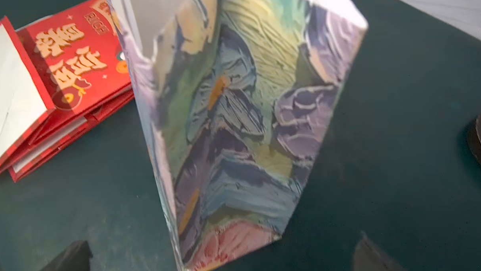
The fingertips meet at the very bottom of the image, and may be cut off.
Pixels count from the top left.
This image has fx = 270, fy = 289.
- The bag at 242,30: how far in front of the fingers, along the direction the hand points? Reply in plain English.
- The axial distance from the jaws to the bag at 242,30 is 4.4 centimeters.
